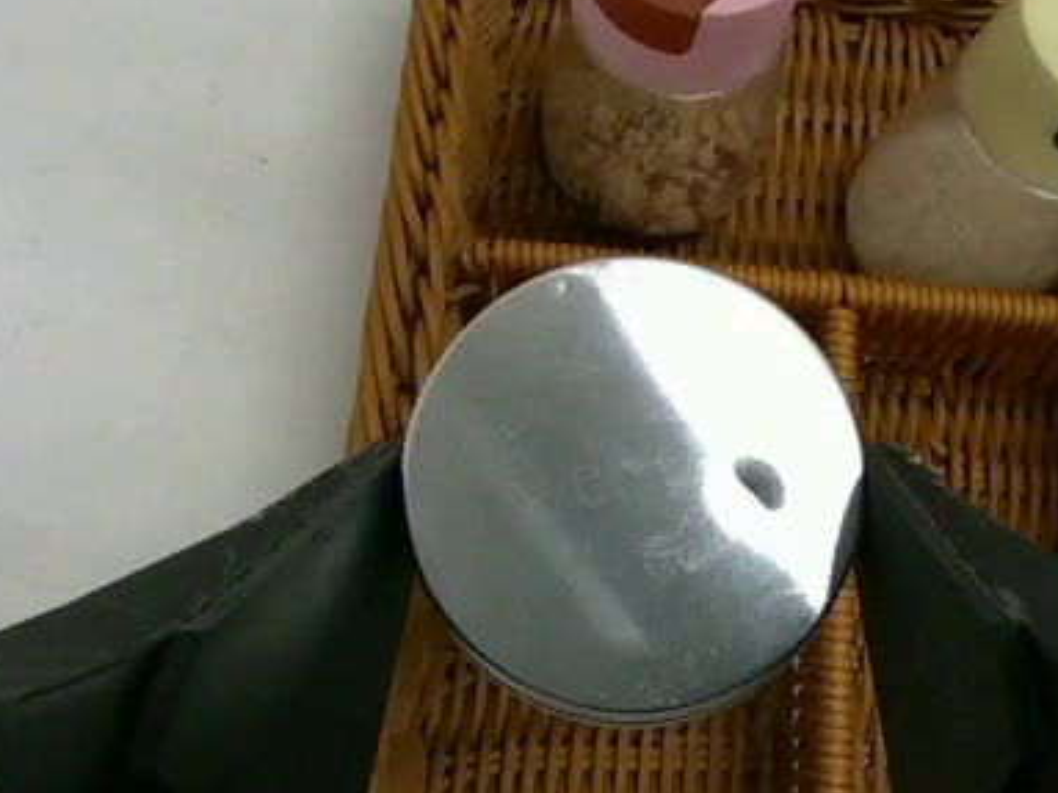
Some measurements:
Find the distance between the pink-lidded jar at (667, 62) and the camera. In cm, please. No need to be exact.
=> Approx. 22 cm
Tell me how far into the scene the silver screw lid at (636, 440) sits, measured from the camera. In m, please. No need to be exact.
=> Approx. 0.14 m
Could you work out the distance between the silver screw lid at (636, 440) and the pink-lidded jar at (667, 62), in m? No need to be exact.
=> Approx. 0.11 m
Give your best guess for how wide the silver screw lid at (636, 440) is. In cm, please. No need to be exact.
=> Approx. 6 cm
